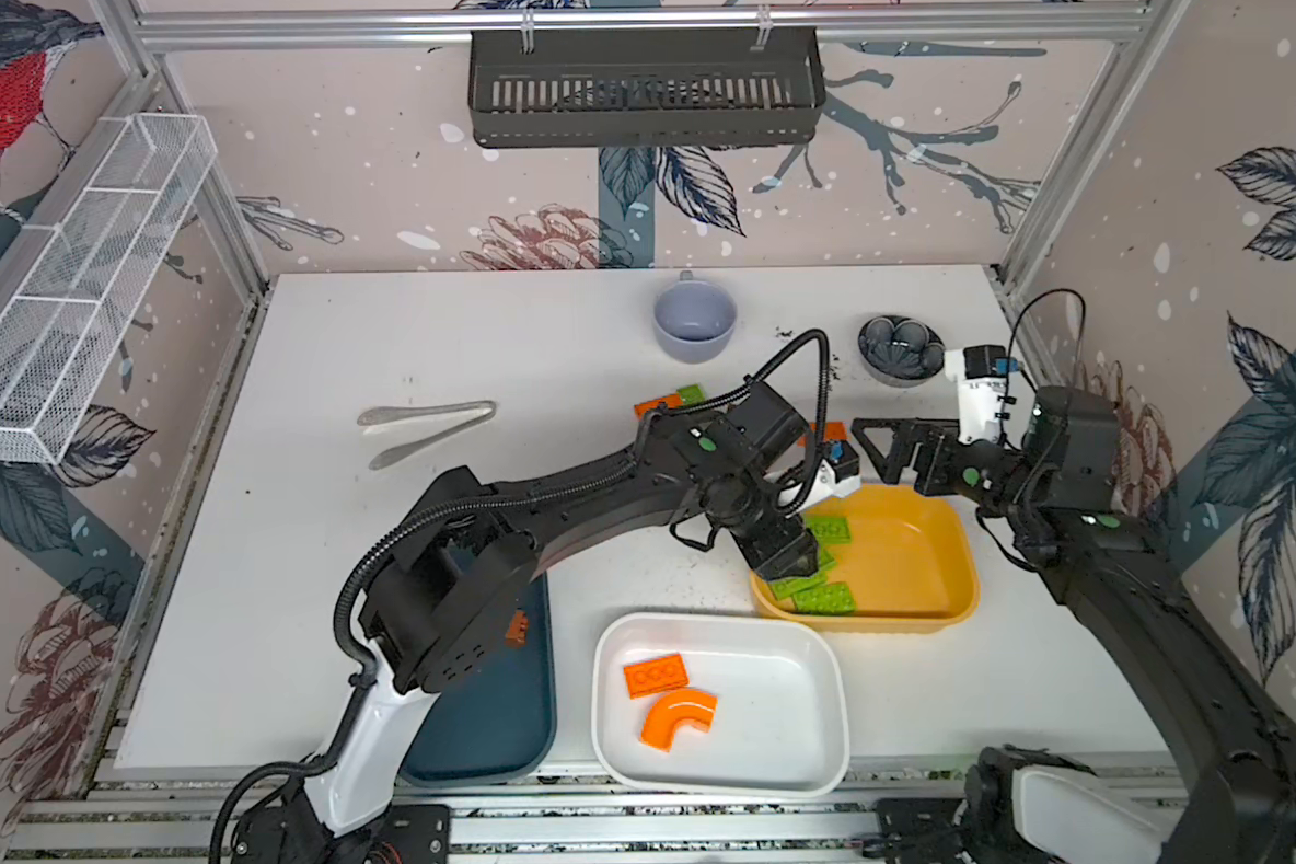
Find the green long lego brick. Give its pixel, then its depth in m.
(836, 596), 0.898 m
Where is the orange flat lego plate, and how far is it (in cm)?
(664, 671), 84.9 cm
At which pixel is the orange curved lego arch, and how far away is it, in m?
(693, 706), 0.825 m
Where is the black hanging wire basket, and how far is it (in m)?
(546, 90), 1.103 m
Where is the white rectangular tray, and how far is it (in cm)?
(693, 702), 82.7 cm
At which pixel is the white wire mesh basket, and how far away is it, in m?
(71, 320), 0.776 m
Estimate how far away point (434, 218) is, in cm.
122.2
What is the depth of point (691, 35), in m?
0.944
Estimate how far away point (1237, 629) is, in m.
0.841
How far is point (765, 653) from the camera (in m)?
0.856
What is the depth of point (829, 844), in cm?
75.4
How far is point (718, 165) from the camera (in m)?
1.172
